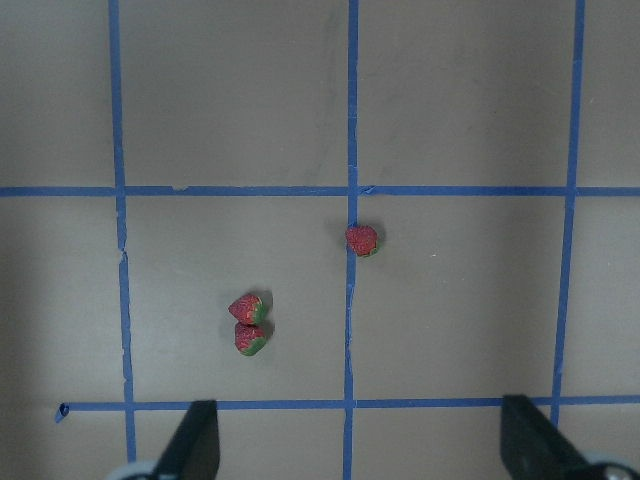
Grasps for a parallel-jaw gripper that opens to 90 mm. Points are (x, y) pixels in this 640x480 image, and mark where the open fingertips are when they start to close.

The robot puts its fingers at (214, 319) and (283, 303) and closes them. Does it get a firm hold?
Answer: Yes

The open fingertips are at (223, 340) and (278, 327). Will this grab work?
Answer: Yes

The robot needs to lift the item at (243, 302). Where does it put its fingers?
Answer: [[225, 329], [279, 315]]

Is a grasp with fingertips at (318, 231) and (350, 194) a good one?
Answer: No

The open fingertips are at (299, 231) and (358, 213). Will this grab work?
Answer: No

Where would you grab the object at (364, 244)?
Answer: [[345, 256], [378, 221]]

